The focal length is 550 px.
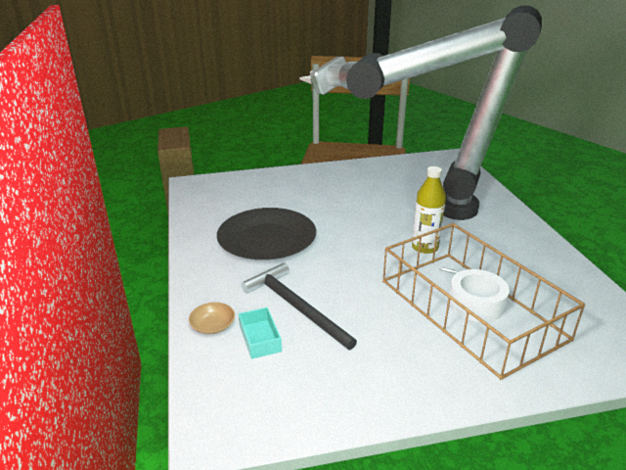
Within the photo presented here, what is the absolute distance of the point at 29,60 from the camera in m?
1.044

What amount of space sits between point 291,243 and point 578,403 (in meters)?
0.681

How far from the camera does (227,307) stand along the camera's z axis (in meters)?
1.093

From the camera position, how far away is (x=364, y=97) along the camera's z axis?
1.223 metres

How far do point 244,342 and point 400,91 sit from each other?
1.643 meters

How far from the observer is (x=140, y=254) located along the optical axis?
260.0cm

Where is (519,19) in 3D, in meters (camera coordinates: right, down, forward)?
(0.424, -0.442, 1.144)

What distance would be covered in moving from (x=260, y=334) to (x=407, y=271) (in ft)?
1.201

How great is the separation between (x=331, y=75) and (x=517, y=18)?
41.6 cm

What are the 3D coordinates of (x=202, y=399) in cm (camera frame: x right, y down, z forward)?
(-18.4, 27.6, 91.7)

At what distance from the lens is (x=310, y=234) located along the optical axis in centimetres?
132.7

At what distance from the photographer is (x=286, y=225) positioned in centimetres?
138.7

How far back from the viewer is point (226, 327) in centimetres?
103.8

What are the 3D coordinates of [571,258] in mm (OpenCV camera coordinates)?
(586, 54, 1268)

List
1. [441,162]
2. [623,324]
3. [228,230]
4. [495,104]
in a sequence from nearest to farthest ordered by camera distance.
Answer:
[623,324] < [495,104] < [228,230] < [441,162]

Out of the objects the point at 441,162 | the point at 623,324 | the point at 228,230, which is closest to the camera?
the point at 623,324

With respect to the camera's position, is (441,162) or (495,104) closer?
(495,104)

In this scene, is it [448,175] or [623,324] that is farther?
[448,175]

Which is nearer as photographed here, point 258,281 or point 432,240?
point 258,281

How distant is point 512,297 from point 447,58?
52.2 cm

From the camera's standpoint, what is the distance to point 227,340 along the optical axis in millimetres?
1040

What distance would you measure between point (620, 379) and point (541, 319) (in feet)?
0.563

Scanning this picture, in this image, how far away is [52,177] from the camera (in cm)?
110.4
